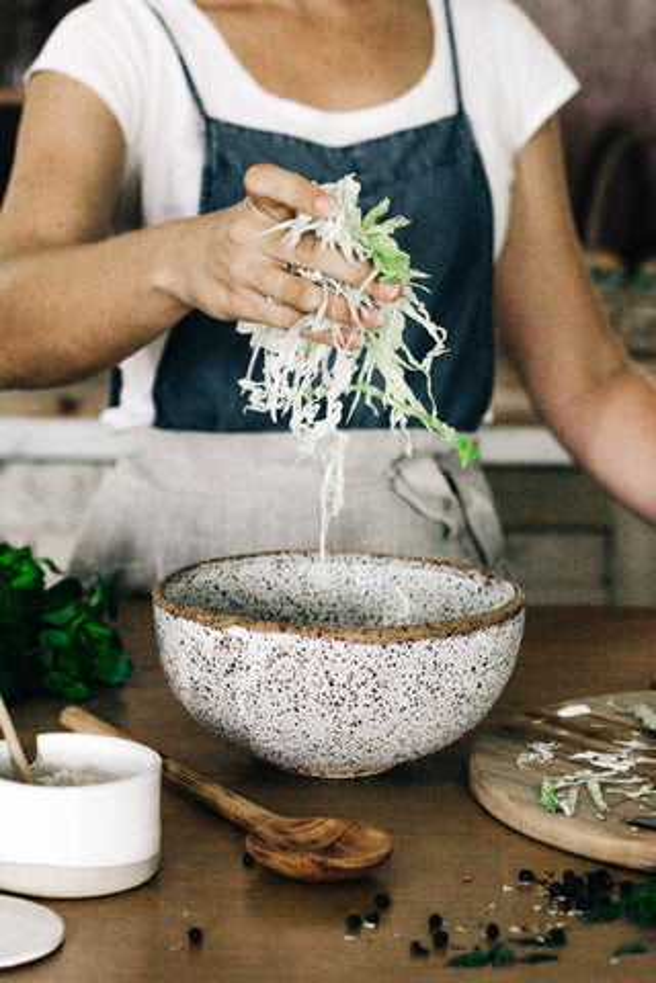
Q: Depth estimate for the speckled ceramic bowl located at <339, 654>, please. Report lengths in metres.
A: 1.242 m.
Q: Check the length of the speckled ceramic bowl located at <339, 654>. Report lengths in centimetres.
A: 24.8 cm.
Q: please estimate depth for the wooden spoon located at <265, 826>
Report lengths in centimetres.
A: 122.7 cm.
